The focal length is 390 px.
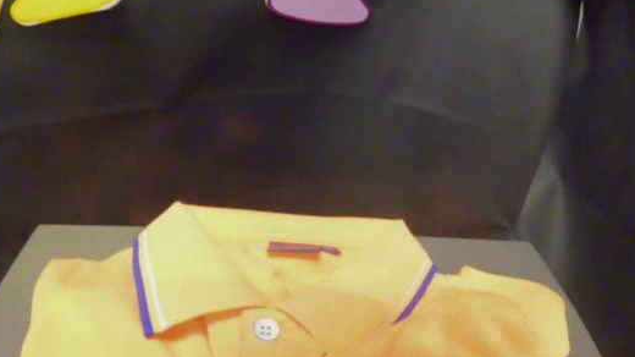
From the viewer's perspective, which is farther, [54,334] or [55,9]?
[55,9]

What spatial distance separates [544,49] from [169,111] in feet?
1.747

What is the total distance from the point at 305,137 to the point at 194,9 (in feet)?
0.872

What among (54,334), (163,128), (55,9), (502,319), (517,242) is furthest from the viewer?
(163,128)

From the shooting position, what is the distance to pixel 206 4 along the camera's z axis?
0.436 metres

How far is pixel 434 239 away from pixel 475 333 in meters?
0.126

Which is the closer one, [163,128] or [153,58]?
[153,58]

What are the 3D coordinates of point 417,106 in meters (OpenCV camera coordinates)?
(0.143, -0.122, 0.547)

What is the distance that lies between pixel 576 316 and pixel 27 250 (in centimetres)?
37.5

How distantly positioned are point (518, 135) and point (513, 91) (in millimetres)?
73

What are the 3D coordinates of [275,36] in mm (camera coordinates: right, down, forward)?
(-48, -217, 484)

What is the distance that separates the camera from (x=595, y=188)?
444 millimetres

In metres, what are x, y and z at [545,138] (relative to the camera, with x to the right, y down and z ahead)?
(0.337, -0.086, 0.511)

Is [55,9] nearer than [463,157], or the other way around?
[55,9]

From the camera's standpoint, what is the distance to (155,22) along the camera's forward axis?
43.5cm

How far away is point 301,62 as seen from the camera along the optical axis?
1.686ft

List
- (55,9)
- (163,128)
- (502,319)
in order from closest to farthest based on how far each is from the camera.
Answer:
(502,319)
(55,9)
(163,128)

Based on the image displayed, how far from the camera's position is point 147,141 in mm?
536

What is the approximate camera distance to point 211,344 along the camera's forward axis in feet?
0.430

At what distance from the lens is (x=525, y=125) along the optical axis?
1.658ft

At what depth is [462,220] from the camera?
595 millimetres

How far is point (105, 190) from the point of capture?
562 millimetres

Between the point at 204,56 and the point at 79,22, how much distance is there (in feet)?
0.585
